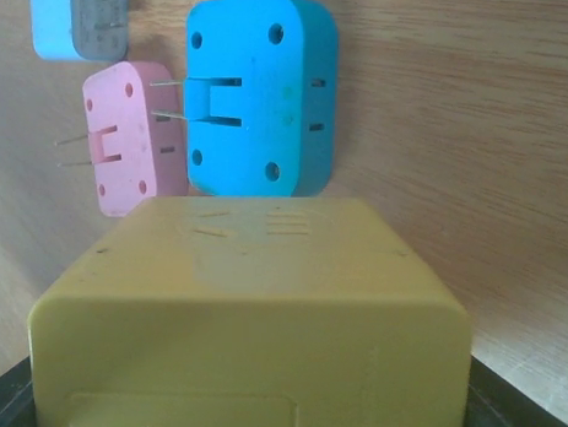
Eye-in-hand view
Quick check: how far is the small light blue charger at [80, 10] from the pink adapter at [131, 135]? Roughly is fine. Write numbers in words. six centimetres
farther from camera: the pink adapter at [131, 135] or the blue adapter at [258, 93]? the pink adapter
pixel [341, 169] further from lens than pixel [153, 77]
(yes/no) no
